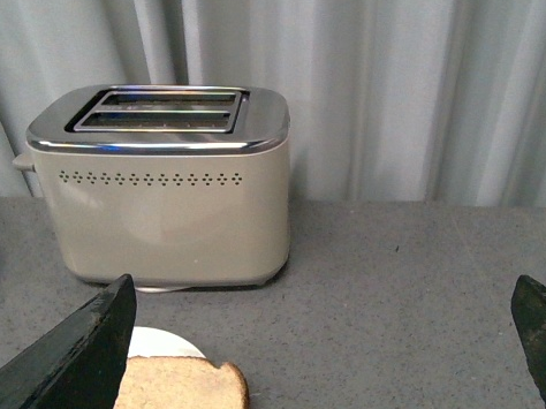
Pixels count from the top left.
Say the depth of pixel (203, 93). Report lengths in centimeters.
50.3 centimeters
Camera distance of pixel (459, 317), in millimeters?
471 millimeters
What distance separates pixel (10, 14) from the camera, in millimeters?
562 millimeters
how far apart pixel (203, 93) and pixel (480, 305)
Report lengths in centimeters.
37.4 centimeters
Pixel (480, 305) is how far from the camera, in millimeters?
483 millimeters
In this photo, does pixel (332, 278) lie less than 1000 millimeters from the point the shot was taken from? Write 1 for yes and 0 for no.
1
